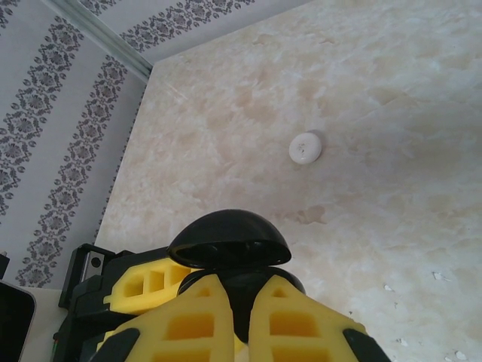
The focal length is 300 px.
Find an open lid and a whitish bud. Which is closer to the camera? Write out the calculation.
Open lid: pixel (229, 242), depth ≈ 9.9 cm
Whitish bud: pixel (304, 148), depth ≈ 43.5 cm
Comparison: 9.9 < 43.5
Answer: open lid
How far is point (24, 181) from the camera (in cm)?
63.1
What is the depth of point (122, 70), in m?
0.830
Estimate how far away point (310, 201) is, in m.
0.422
